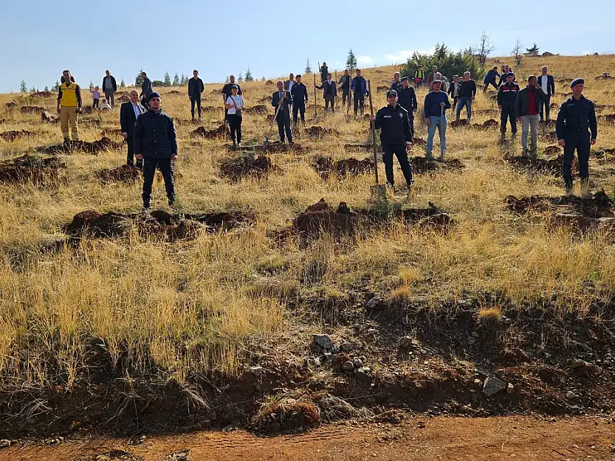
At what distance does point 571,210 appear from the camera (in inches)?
285

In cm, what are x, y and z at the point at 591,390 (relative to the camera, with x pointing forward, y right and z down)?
(380, 221, 124)

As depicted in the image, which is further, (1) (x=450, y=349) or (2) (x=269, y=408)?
(1) (x=450, y=349)

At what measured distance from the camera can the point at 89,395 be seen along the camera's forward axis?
145 inches

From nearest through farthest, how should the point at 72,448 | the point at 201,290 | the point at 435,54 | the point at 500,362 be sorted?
the point at 72,448 < the point at 500,362 < the point at 201,290 < the point at 435,54

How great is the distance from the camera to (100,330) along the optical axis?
13.7 ft

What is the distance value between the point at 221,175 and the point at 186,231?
3344 mm

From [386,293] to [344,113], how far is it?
14642 millimetres

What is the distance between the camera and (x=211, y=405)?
362cm

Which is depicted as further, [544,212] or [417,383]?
[544,212]

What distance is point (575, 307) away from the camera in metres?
4.50

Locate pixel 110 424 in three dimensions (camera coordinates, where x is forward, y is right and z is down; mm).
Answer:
(3485, -1403, 1381)

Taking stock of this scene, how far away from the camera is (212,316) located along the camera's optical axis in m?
4.55

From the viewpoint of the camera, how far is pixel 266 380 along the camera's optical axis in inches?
150

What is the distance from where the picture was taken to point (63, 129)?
12.0 meters

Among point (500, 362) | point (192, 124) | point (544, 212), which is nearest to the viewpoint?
point (500, 362)

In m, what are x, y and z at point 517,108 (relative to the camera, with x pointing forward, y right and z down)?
(10.80, 4.64, -2.70)

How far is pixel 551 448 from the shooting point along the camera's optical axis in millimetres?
3228

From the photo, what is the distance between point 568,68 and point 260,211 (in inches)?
1266

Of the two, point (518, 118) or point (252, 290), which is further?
point (518, 118)

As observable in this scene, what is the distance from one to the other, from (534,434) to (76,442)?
315 centimetres

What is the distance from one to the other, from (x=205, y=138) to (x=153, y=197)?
5.69 metres

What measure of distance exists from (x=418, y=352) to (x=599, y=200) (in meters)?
5.03
